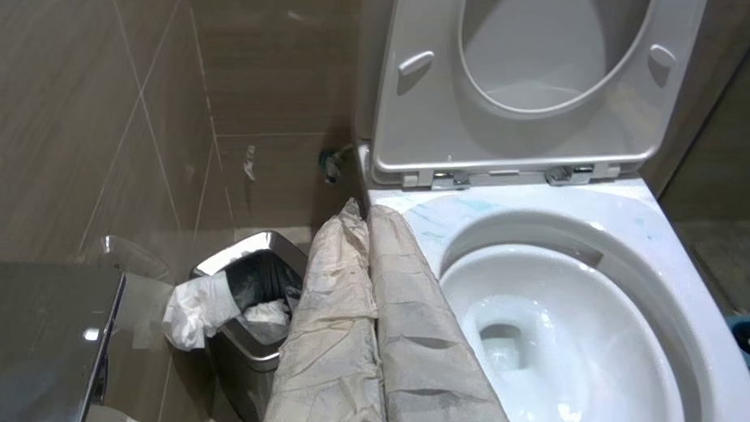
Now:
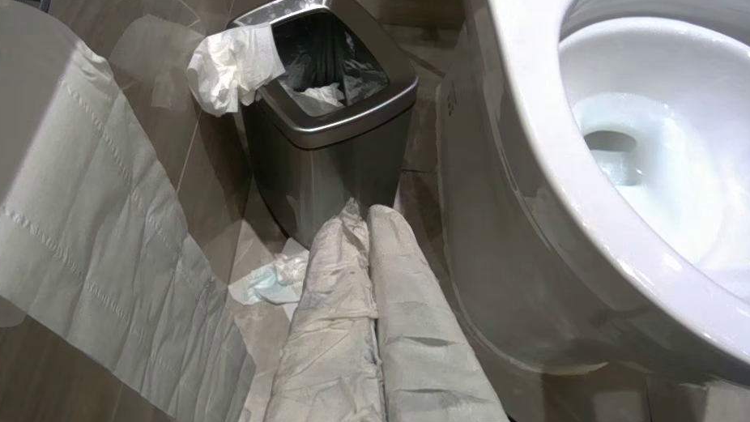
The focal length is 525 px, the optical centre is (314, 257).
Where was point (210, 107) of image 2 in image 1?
[182, 345]
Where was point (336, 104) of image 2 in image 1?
[283, 315]
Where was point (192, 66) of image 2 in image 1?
[166, 319]
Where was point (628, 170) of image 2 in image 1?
[518, 354]
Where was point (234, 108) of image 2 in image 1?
[201, 343]
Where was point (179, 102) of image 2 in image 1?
[156, 344]
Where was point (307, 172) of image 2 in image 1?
[265, 386]
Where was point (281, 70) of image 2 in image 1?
[237, 311]
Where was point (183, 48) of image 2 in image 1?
[157, 302]
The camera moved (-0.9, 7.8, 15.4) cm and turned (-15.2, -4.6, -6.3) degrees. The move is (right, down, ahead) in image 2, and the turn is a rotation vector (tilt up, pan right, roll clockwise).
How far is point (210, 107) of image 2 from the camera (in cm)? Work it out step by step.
Same point in image 1: (182, 345)
Lens distortion: small
Corrected for the turn = (182, 345) rotated by (15.2, 4.6, 6.3) degrees = (226, 192)
Parallax in y = 192 - 107 = 85 px
Pixels from centre = 192 - 257 = -65 px
Depth = (focal length * move down - pixels from centre * move ahead) / parallax = (525 * 7.8 - (-65) * 15.4) / 85 = (4095 - (-1001)) / 85 = 5096 / 85 = 60.0 cm
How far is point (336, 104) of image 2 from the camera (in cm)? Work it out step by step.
Same point in image 1: (283, 315)
Lens distortion: small
Corrected for the turn = (283, 315) rotated by (15.2, 4.6, 6.3) degrees = (327, 174)
Parallax in y = 174 - 104 = 70 px
Pixels from centre = 174 - 257 = -83 px
Depth = (focal length * move down - pixels from centre * move ahead) / parallax = (525 * 7.8 - (-83) * 15.4) / 70 = (4095 - (-1278.2)) / 70 = 5373.2 / 70 = 76.8 cm
